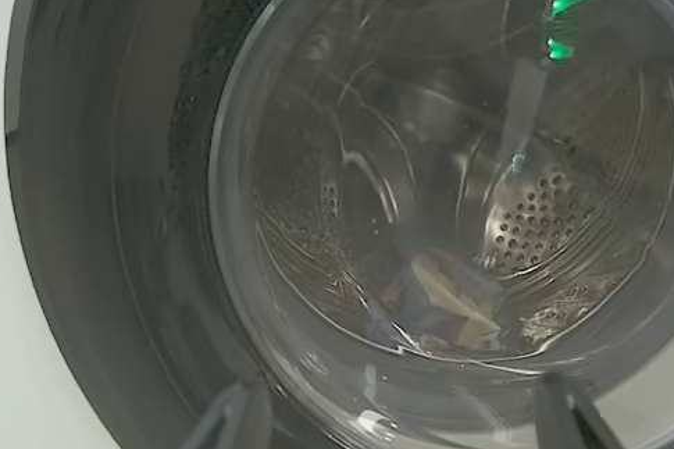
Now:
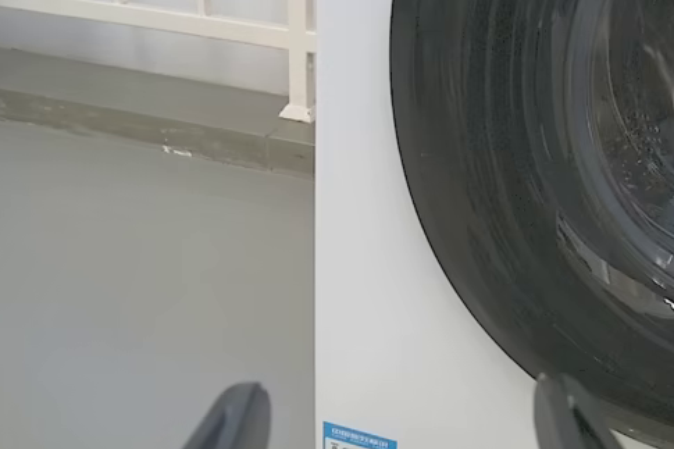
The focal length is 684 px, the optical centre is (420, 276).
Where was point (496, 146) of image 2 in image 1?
[168, 261]
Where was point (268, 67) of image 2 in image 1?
out of view
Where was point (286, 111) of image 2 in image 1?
out of view
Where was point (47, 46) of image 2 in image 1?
out of view
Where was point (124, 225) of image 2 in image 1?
out of view
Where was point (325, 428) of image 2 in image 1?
out of view
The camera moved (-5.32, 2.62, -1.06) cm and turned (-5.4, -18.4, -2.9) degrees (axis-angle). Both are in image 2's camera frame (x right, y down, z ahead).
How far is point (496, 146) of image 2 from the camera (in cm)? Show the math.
In image 1: (168, 261)
Lens distortion: small
Without the rotation = (168, 261) rotated by (5.4, 18.4, 2.9) degrees = (400, 192)
Shift in x = 400 - 496 = -96 px
Pixels from centre = 400 - 420 = -20 px
Depth = (focal length * move right - pixels from centre * move ahead) / shift = (684 * (-5.32) - (-20) * (-1.06)) / (-96) = (-3638.88 - 21.2) / (-96) = -3660.08 / (-96) = 38.1 cm
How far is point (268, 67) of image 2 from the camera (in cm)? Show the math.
In image 1: out of view, so can't triangulate
Depth by eye ≈ 117.9 cm
